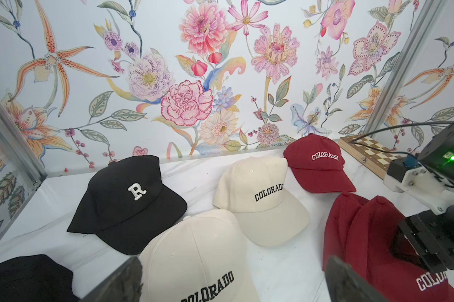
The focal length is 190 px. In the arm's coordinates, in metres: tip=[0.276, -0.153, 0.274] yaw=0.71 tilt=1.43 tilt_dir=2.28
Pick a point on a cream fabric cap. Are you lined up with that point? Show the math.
Cream fabric cap: at (201, 252)
Going straight down, the gripper lands: below the image
Gap right in the image ≈ -0.038 m
Gap up in the image ≈ 0.097 m
Image right, in the arm's axes = (cos(yaw), sin(yaw)) = (cos(0.71), sin(0.71)) = (0.758, 0.652)
Image up, in the arm's axes = (-sin(yaw), cos(yaw)) = (-0.652, 0.758)
Move = gap right · image right + gap up · image up = -0.038 · (0.758, 0.652) + 0.097 · (-0.652, 0.758) = (-0.092, 0.049) m
New position = tip + move = (0.276, -0.153) + (-0.092, 0.049) = (0.184, -0.104) m
Distance to move = √((-0.092)² + 0.049²) = 0.104 m
Lined up (within 0.02 m)? 0.104 ≥ 0.02, so no
